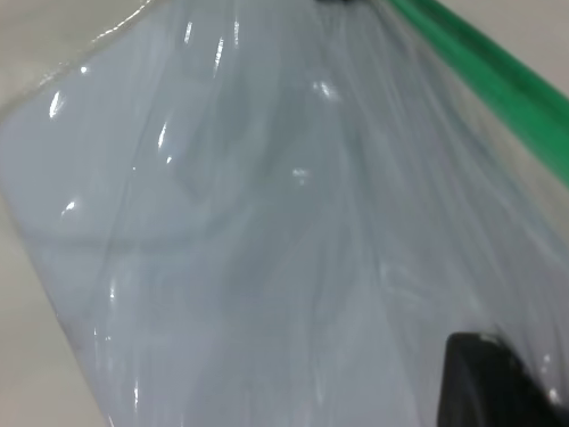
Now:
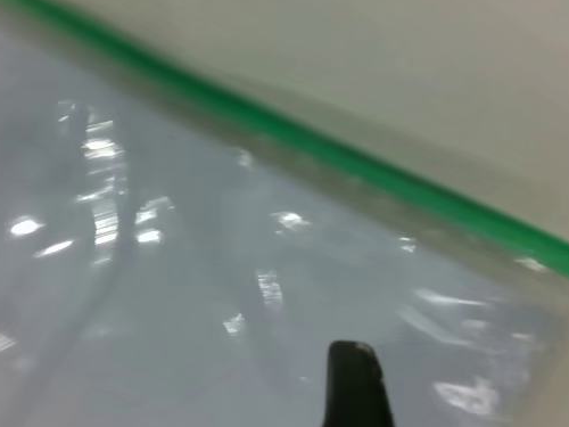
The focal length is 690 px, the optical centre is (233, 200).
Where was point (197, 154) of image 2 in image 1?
[535, 172]
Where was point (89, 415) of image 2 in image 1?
[345, 373]
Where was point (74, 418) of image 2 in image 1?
[330, 370]
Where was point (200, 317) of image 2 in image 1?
[488, 328]
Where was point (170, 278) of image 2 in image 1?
[467, 280]
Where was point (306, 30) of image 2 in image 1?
out of view
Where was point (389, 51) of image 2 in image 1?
out of view
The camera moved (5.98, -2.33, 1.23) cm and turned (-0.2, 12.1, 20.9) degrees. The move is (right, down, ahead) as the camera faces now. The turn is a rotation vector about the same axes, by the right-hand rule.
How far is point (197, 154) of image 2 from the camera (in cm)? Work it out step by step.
Match in image 1: (535, 172)
Lens distortion: small
With the camera's turn undone = (535, 172) rotated by (0.2, -12.1, -20.9) degrees = (349, 97)
Shift in x = 349 - 197 = 152 px
Pixels from centre = 349 - 233 = 116 px
Depth = (focal length × move right - pixels from centre × move ahead) / shift = (690 × 5.98 - 116 × 1.23) / 152 = (4126.2 - 142.68) / 152 = 3983.52 / 152 = 26.2 cm
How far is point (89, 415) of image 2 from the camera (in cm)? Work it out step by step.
Match in image 1: (345, 373)
Lens distortion: small
With the camera's turn undone = (345, 373) rotated by (0.2, -12.1, -20.9) degrees = (254, 343)
Shift in x = 254 - 89 = 165 px
Pixels from centre = 254 - 233 = 21 px
Depth = (focal length × move right - pixels from centre × move ahead) / shift = (690 × 5.98 - 21 × 1.23) / 165 = (4126.2 - 25.83) / 165 = 4100.37 / 165 = 24.9 cm
